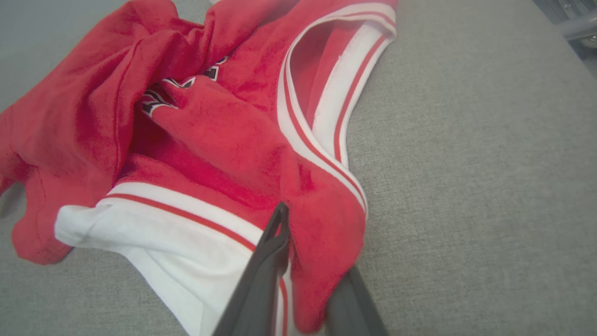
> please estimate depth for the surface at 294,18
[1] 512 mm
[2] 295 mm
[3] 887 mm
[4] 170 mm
[4] 170 mm
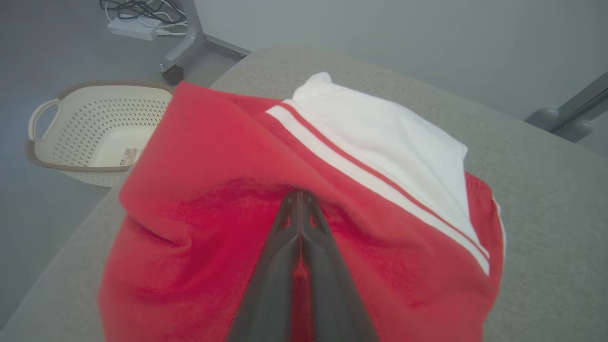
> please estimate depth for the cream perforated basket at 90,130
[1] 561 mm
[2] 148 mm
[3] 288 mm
[1] 561 mm
